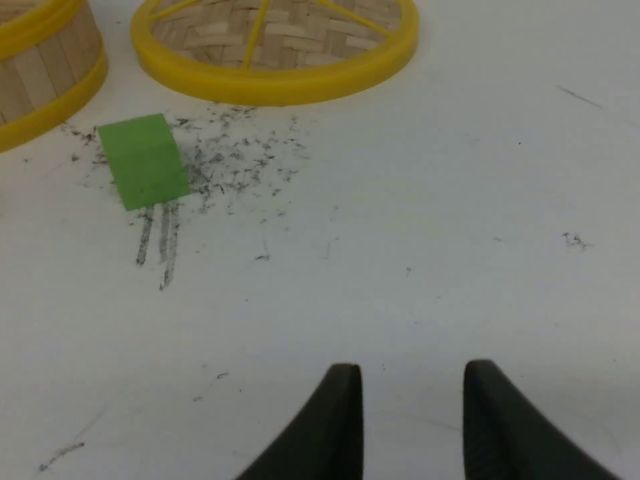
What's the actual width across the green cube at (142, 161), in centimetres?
The estimated width of the green cube at (142, 161) is 3.6cm.
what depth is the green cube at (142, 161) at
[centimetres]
Measured from the camera, the green cube at (142, 161) is 31.1cm away.
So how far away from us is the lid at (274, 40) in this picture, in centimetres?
The distance from the camera to the lid at (274, 40) is 41.8cm.
